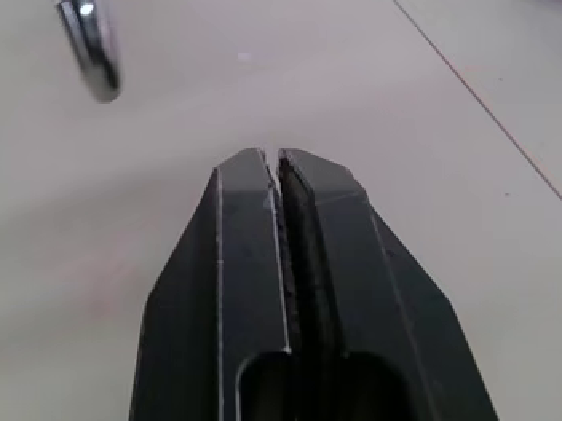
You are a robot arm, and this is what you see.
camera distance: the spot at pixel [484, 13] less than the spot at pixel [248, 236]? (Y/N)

N

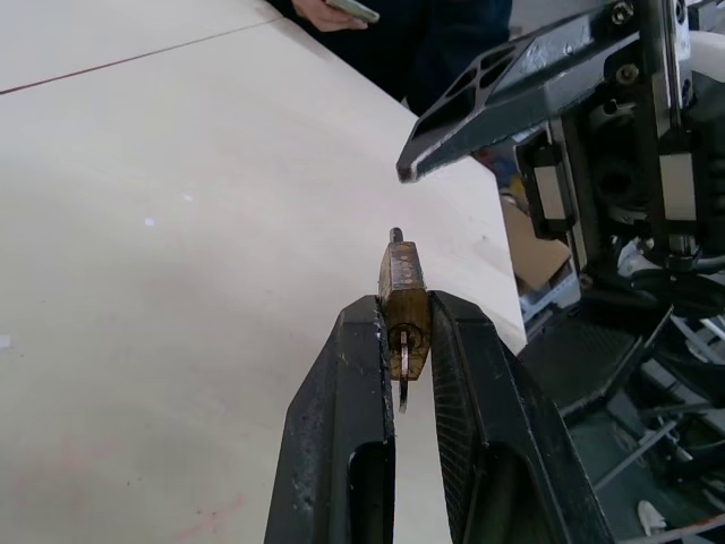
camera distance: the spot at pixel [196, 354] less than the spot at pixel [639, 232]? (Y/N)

N

